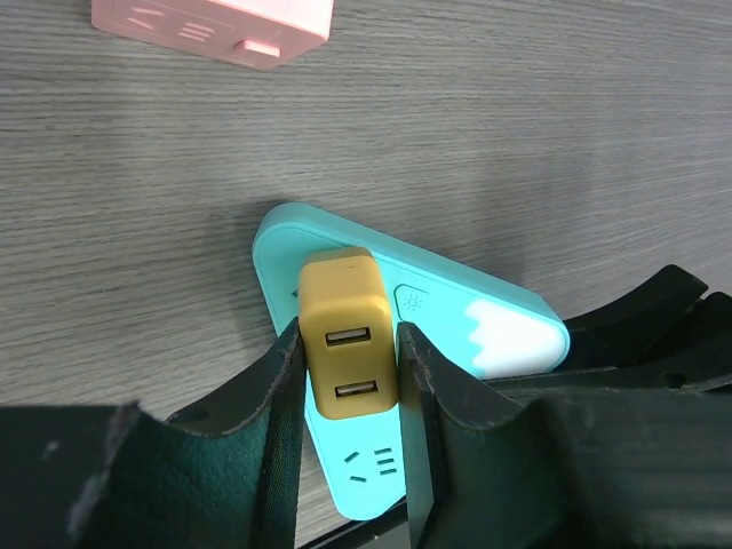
If the pink cube adapter near <260, 34> marks the destination, how far should the yellow USB charger near <347, 331> travel left/right, up/down and forward/back as the camera sees it? Measure in cm.
=> 2.5 to the left; 8.6 up; 0.3 forward
Is the yellow USB charger near <347, 331> narrow enough for gripper fingers that max out at 1 centimetre?
=> No.
